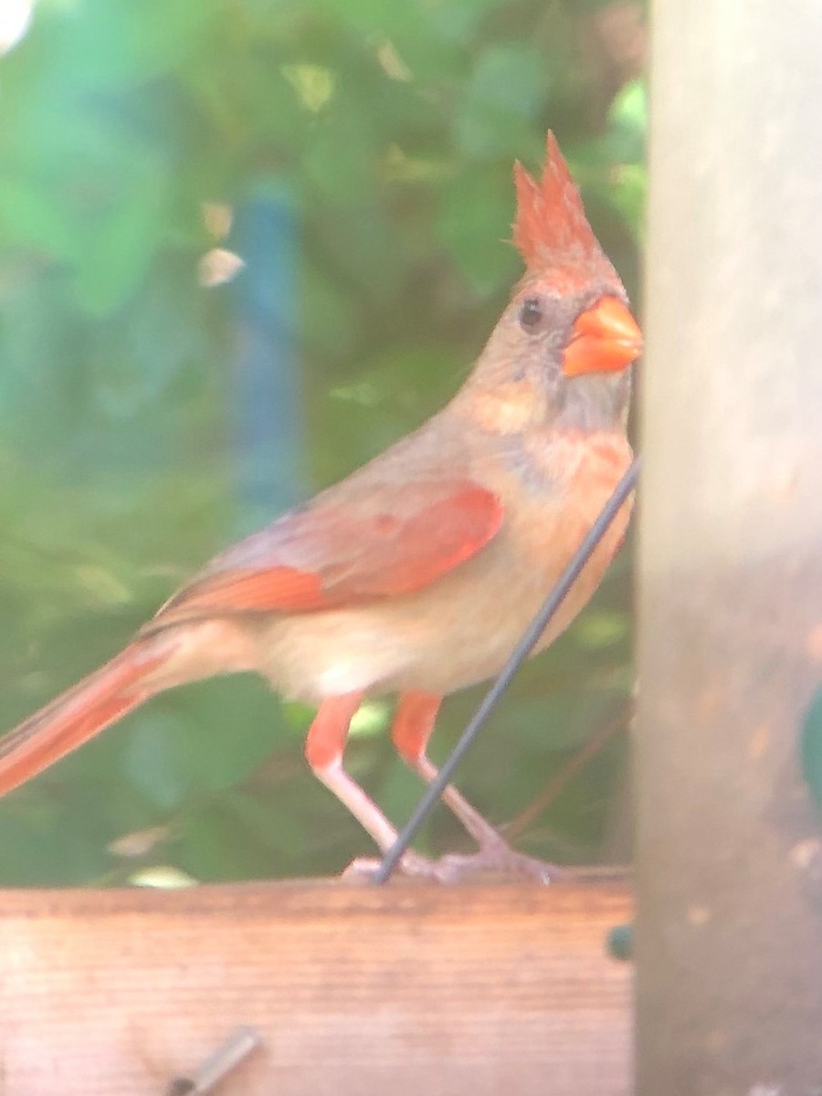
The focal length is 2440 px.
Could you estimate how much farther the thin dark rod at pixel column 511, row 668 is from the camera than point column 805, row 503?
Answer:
It's 0.089 m farther away.
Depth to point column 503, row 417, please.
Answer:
0.791 m, roughly.
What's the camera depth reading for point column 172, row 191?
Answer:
0.792 m or so.
